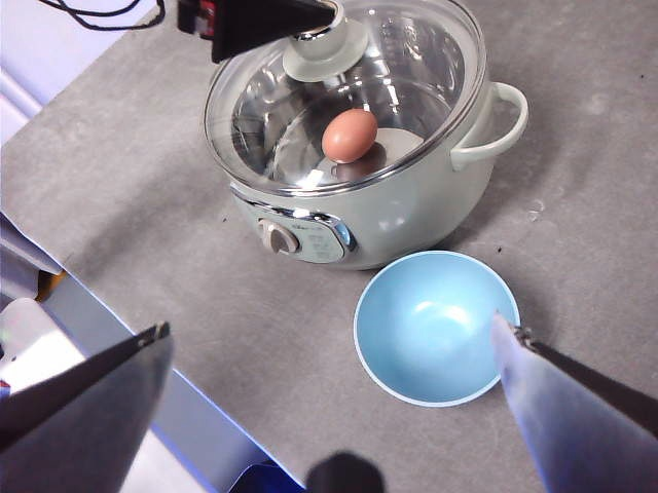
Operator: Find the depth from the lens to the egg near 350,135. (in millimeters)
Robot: 421 mm from the camera.
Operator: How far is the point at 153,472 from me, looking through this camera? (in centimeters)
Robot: 40.9 cm or so.
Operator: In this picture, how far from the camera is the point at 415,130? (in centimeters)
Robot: 47.5 cm or so.
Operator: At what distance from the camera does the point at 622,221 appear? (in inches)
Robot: It's about 15.5 in away.
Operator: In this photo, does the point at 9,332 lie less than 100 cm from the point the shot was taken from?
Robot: Yes.
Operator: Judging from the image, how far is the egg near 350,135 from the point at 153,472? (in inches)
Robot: About 13.7 in apart.
